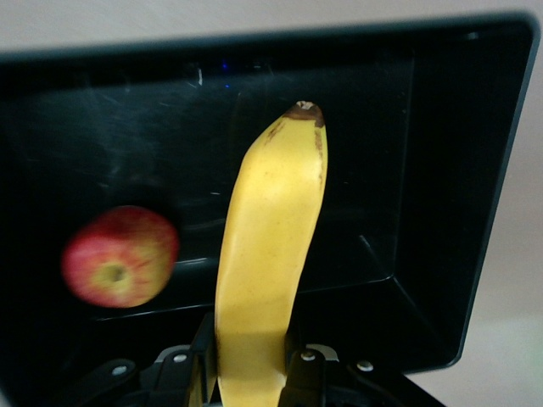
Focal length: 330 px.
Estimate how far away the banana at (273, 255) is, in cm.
13.0
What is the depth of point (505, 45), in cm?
17.8
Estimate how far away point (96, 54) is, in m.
0.14
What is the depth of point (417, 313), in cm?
30.6
